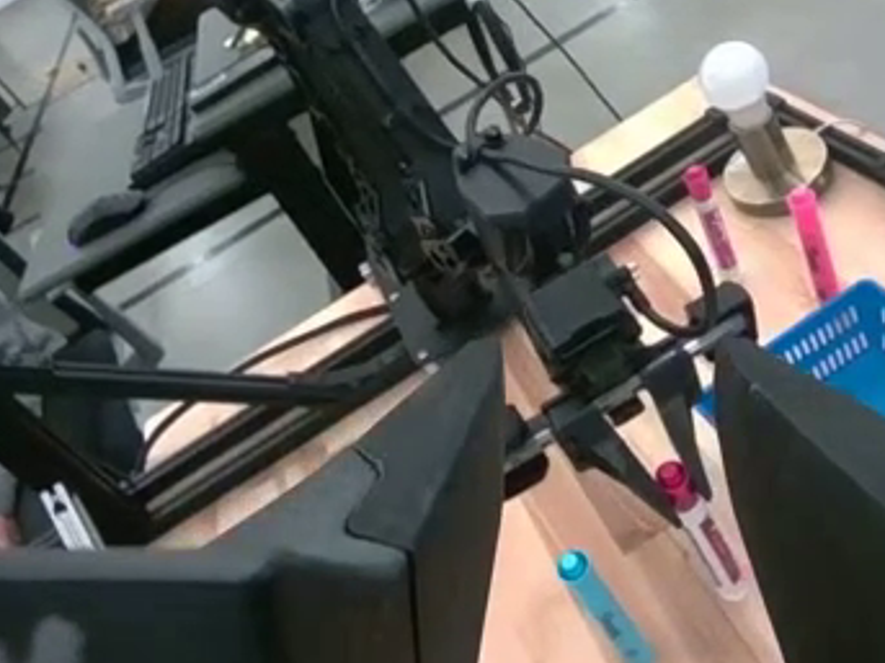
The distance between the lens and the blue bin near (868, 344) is 59 cm.
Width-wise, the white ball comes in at 5 cm.
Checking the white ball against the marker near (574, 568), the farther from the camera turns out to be the white ball.
